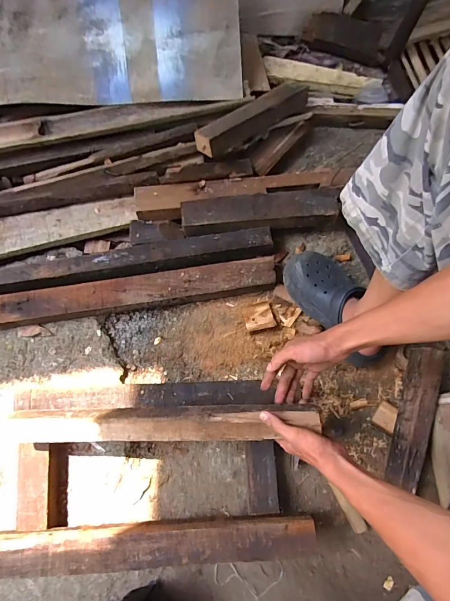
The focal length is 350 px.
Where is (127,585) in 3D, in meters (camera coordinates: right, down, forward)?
(-0.191, 0.558, 0.595)

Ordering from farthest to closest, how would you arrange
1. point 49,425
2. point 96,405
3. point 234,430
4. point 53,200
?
point 53,200 → point 96,405 → point 49,425 → point 234,430

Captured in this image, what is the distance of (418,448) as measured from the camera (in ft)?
2.012

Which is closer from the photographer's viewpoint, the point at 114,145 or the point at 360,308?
the point at 360,308

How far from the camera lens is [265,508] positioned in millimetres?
607

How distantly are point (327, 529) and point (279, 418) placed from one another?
34.6 cm

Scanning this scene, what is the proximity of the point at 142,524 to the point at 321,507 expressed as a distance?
358 millimetres

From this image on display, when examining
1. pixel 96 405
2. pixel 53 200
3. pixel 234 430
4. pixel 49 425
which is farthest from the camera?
pixel 53 200

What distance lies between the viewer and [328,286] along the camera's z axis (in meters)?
0.727

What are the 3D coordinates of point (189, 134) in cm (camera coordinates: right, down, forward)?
(-7.2, -33.7, 86.4)

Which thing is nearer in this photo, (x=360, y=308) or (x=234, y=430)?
(x=234, y=430)

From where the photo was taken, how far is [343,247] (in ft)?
2.777

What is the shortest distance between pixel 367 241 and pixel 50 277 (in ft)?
2.020

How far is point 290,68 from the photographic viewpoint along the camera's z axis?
0.980 m

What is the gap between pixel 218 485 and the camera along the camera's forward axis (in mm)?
661

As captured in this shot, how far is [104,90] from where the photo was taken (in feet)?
2.913

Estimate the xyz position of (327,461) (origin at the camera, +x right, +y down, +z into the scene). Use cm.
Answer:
(14.4, 22.8, 44.8)

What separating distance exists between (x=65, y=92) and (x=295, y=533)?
1.001 m

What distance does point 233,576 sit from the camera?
1.936 ft

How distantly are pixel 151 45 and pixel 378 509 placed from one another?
97.5cm

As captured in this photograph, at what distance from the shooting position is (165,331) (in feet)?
2.643

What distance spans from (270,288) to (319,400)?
264mm

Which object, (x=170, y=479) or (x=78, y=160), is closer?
(x=170, y=479)
